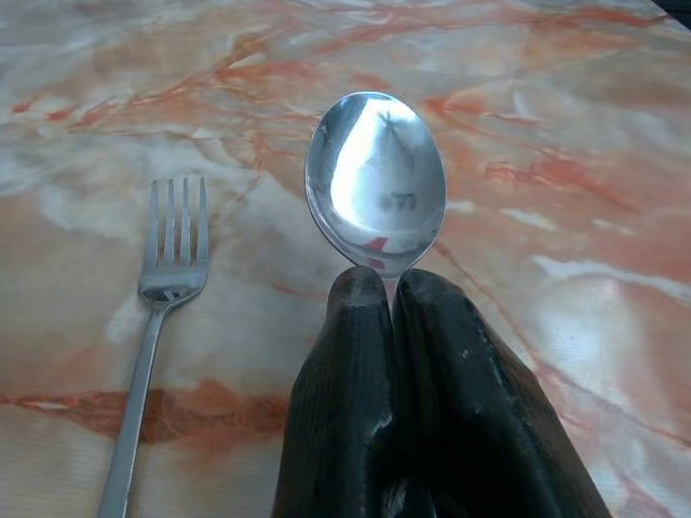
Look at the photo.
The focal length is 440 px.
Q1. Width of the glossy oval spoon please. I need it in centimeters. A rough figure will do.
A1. 5

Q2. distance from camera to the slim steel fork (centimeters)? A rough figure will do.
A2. 15

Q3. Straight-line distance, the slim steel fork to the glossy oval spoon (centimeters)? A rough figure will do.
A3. 8

